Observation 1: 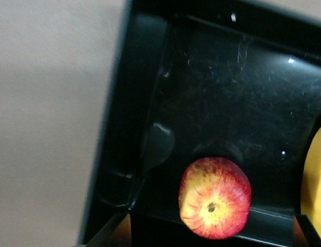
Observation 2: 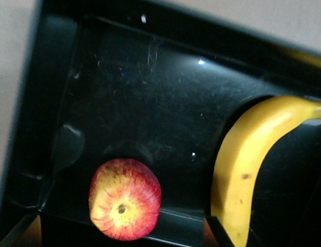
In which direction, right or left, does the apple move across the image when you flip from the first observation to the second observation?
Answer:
Left
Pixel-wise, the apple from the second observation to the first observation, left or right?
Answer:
Right
